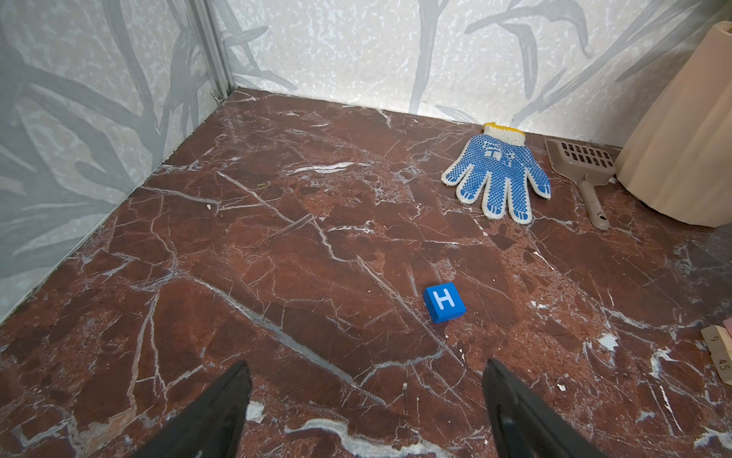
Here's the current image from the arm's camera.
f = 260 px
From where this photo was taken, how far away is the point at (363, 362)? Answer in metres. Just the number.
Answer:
0.223
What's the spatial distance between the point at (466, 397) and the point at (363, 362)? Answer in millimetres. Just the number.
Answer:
90
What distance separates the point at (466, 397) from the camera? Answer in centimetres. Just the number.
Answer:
21.2
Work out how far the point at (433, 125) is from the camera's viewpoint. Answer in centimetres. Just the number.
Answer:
47.4
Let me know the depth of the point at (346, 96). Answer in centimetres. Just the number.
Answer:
52.7
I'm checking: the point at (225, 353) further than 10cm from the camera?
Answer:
Yes
